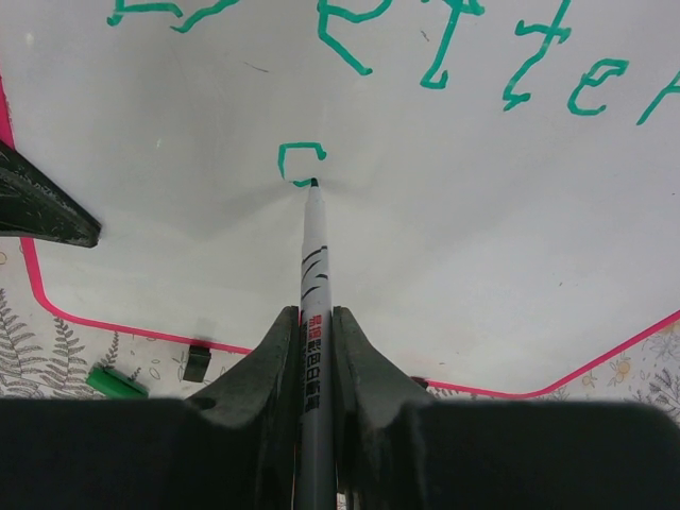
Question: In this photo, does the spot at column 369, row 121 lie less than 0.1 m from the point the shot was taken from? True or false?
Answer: False.

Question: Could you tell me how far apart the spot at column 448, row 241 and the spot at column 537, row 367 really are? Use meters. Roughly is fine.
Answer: 0.15 m.

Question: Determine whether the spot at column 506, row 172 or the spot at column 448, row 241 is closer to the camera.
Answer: The spot at column 506, row 172.

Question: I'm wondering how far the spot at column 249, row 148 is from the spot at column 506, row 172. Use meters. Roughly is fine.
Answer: 0.10 m.

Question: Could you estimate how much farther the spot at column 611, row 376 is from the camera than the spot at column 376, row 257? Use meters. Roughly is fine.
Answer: 0.19 m.

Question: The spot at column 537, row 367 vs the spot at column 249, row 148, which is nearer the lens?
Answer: The spot at column 249, row 148.

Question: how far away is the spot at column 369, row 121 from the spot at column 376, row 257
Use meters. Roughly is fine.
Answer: 0.08 m.

